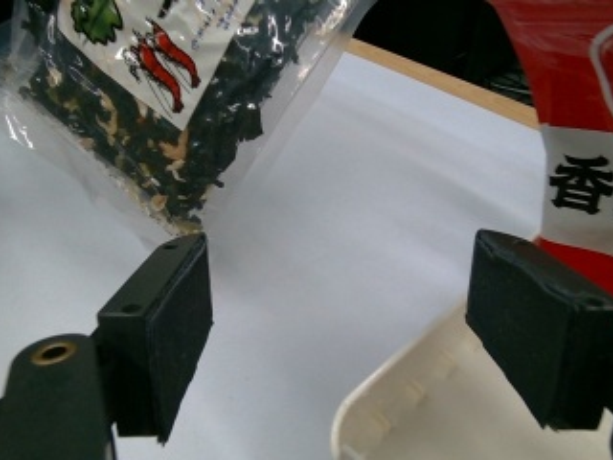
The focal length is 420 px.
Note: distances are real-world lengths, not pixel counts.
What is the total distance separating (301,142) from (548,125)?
9.06 inches

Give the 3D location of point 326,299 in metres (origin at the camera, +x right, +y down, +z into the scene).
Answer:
(0.013, 0.045, 0.268)

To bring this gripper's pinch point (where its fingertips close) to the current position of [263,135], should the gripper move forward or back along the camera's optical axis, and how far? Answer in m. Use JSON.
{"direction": "forward", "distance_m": 0.119}

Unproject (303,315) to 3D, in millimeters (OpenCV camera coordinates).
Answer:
(-2, 53, 260)

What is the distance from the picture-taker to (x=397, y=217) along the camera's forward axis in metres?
0.318

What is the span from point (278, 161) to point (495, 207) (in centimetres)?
18.3

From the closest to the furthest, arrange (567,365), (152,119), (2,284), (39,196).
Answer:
(567,365) → (152,119) → (2,284) → (39,196)

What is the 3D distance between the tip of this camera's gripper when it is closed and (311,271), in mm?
173

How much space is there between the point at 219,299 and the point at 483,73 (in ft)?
5.922

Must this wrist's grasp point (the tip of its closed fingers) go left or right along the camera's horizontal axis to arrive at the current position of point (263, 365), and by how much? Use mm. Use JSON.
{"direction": "left", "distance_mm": 33}

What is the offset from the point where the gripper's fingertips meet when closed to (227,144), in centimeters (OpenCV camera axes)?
(-5.3, -5.6, 11.9)

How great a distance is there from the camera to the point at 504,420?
0.685ft

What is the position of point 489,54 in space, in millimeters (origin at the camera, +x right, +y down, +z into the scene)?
(737, -706, 1671)

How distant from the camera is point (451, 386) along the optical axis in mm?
221

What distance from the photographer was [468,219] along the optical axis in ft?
1.030

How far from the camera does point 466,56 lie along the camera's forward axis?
1.559 meters

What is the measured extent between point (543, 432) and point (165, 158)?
24.5cm

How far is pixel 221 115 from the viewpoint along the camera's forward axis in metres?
0.225

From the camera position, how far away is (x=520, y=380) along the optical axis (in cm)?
8.1

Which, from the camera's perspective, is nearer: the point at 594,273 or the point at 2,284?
the point at 594,273

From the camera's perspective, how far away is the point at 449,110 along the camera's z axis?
42.6cm

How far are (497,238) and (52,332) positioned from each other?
0.265 m

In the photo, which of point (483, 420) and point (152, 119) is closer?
point (483, 420)

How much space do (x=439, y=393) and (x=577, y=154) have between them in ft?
0.446

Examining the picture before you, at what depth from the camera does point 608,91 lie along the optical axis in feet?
0.552

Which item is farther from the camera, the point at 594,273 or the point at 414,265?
the point at 414,265

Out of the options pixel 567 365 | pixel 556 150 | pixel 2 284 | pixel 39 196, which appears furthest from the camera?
pixel 39 196
